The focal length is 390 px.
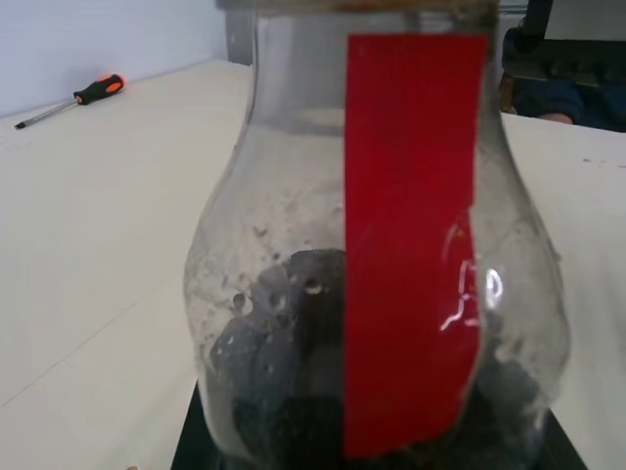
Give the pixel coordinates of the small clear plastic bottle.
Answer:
[376, 263]

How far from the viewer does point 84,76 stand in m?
0.576

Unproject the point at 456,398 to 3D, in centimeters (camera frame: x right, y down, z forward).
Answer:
(2.4, 2.6, 6.3)

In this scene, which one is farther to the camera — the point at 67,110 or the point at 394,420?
the point at 67,110

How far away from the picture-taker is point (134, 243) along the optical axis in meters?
0.301

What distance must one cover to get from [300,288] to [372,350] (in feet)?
0.086

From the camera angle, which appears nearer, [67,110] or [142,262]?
[142,262]

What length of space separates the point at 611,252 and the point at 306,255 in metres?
0.302

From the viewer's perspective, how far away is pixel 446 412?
6.1 centimetres

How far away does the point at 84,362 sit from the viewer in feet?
0.703

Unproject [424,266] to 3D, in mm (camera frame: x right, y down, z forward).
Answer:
(22, 6, 76)

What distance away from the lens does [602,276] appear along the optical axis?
27.5cm

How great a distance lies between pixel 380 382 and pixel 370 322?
1.1 cm

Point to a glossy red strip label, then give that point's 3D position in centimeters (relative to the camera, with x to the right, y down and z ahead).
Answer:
(410,236), at (2.0, 0.0, 7.6)

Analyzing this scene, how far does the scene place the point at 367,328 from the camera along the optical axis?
7.1 centimetres

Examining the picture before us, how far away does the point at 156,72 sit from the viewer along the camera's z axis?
0.679m

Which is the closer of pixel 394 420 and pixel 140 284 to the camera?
pixel 394 420

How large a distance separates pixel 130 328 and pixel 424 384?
215 mm

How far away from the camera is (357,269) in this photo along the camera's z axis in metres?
0.076
